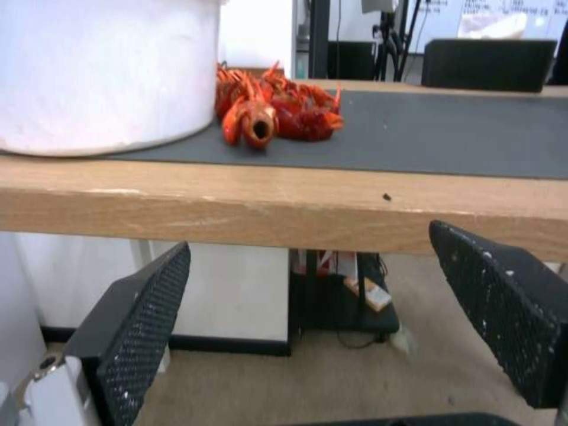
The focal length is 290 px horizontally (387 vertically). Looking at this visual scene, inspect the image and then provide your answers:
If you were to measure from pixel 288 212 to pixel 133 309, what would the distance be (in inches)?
3.67

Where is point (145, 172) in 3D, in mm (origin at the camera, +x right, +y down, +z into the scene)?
(-92, -21, 189)

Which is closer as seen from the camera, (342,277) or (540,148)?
(540,148)

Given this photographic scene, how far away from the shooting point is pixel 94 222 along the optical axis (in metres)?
0.168

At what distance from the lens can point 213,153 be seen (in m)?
0.217

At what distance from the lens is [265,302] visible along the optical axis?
3.362 feet

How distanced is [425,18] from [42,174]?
2.999 meters

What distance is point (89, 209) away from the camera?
0.166m

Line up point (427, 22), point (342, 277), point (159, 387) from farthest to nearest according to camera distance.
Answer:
point (427, 22) > point (342, 277) > point (159, 387)

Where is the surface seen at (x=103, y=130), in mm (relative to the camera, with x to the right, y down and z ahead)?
(-126, -44, 198)

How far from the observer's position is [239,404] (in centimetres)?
93.5

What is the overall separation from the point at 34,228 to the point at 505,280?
23.3 cm

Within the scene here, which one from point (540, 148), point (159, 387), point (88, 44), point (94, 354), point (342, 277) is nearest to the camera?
point (94, 354)

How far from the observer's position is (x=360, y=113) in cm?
35.8

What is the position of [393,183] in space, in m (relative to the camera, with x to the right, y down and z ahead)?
(0.069, -0.015, 0.182)

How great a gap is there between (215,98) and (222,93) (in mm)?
16

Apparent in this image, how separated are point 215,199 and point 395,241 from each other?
0.101 m

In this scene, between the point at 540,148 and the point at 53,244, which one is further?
the point at 53,244

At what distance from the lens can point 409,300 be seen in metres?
1.331

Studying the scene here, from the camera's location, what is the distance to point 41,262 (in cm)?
104.6

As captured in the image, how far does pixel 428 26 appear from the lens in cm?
254.1

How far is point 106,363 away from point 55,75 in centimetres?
17.5

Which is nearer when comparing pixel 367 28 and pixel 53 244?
pixel 53 244
